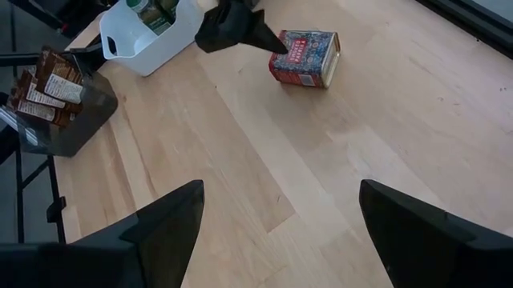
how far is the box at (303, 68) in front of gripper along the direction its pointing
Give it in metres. 0.256
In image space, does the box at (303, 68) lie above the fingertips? yes
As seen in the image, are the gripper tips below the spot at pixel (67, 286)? no
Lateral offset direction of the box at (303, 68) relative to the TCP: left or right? right
